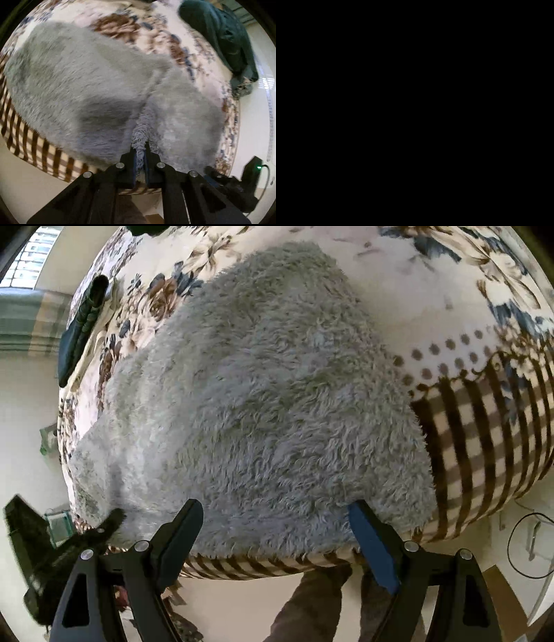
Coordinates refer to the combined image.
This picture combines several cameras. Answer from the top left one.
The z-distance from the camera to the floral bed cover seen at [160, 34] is 29.0 centimetres.
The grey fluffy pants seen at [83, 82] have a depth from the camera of 17.2 centimetres.
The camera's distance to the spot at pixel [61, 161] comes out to 15.6 centimetres.
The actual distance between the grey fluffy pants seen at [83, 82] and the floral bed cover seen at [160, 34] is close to 31.8 centimetres.
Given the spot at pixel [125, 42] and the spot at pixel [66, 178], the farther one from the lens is the spot at pixel [125, 42].
